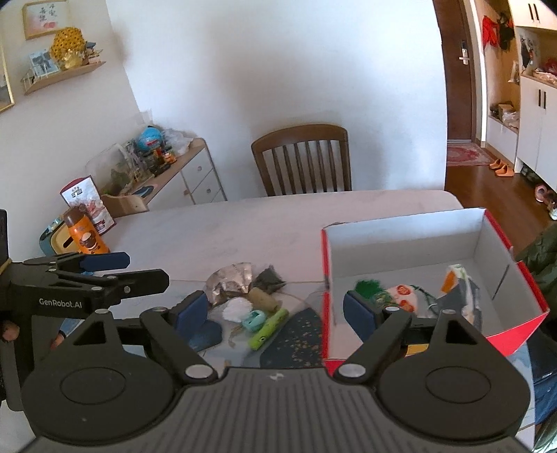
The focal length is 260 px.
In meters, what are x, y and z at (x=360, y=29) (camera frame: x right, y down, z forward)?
(0.372, -0.894, 0.848)

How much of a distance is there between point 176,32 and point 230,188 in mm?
963

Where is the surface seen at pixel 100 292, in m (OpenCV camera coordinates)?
(-0.107, 0.037, 0.130)

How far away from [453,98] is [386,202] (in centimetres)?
265.5

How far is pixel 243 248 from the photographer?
570mm

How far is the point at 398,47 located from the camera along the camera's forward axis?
2.805ft

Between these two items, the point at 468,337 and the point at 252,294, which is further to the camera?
the point at 252,294

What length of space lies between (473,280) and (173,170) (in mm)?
1166

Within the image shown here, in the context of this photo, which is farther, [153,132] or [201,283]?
[153,132]

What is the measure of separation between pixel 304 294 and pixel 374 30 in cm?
114.3

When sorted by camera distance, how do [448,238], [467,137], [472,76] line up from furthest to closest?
[467,137], [472,76], [448,238]

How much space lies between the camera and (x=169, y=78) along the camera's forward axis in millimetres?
1130

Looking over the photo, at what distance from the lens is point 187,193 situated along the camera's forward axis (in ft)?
3.817

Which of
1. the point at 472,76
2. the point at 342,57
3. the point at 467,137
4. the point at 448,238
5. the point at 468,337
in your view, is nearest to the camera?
the point at 468,337

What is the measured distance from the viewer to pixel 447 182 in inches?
71.77

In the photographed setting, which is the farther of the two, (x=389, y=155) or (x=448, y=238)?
(x=389, y=155)

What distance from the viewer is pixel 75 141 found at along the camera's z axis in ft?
2.793

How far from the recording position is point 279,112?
1184 millimetres

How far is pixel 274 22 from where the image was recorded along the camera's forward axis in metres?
0.897

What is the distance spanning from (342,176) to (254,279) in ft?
2.932

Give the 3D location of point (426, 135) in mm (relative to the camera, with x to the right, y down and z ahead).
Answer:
(760, -487, 1089)

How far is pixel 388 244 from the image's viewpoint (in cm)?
38.6

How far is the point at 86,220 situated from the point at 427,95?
4.803ft
